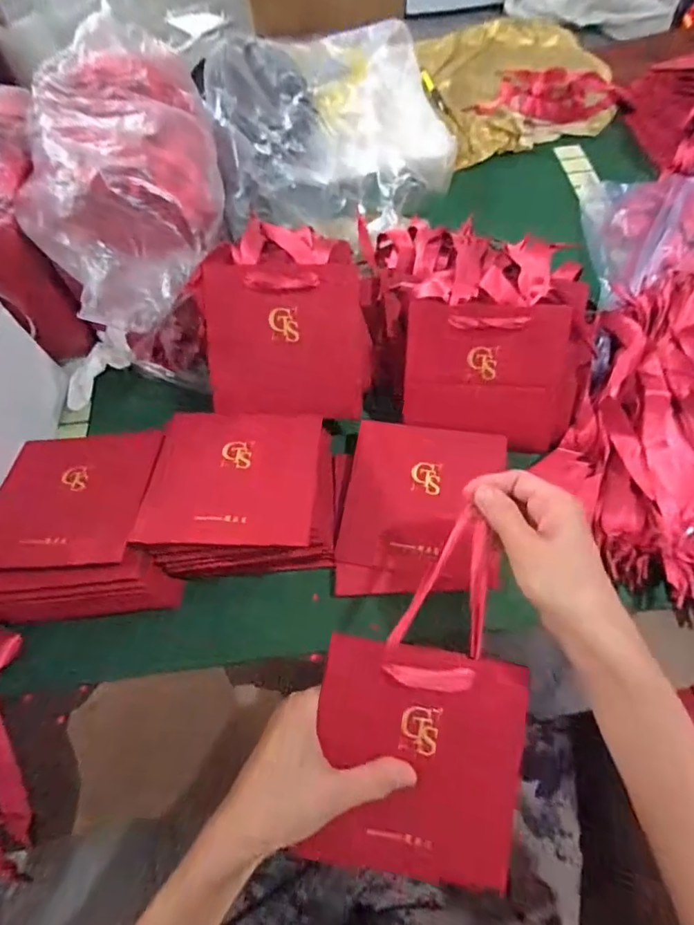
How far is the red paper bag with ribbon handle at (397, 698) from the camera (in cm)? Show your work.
Endpoints: (466, 507), (409, 878)
Actual size: about 25.1 cm
Size in pixels = sqrt((466 - 409)^2 + (878 - 507)^2) = 375 px
Focal length: about 500 px
Depth = focal length * actual size / size in pixels = 500 * 25.1 / 375 = 33.5 cm
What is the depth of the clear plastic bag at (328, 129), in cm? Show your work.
Endpoints: (214, 137), (453, 137)
Actual size: about 32.2 cm
Size in pixels = 453 - 214 = 239 px
Depth = focal length * actual size / size in pixels = 500 * 32.2 / 239 = 67.4 cm
